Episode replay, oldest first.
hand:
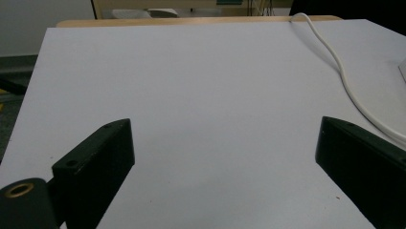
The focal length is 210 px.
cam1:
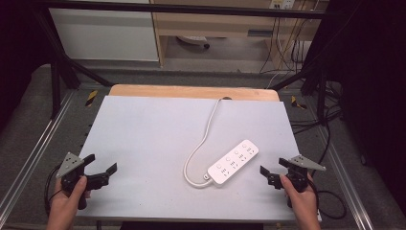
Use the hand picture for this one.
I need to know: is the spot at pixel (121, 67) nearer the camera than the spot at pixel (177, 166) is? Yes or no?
no
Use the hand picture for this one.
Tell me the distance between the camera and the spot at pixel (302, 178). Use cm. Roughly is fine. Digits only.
19
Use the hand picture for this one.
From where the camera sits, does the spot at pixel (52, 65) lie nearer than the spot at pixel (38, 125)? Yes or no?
no
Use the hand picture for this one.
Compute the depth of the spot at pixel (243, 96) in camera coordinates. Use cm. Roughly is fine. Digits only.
27
